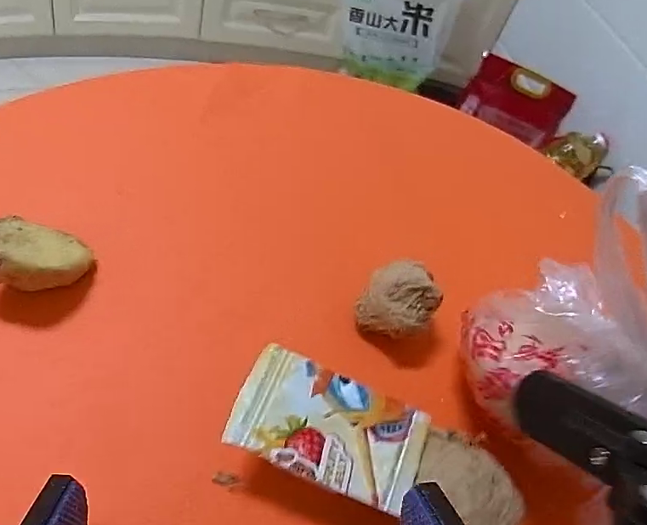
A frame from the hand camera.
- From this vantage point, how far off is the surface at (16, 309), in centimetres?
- 16.4 cm
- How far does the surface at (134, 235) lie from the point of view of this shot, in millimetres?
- 196 mm
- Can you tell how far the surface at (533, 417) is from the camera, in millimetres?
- 143 mm
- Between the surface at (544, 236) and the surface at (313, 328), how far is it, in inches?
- 5.6 in
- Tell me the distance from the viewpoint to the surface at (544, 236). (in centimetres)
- 25.8 cm
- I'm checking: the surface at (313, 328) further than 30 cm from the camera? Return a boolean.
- False
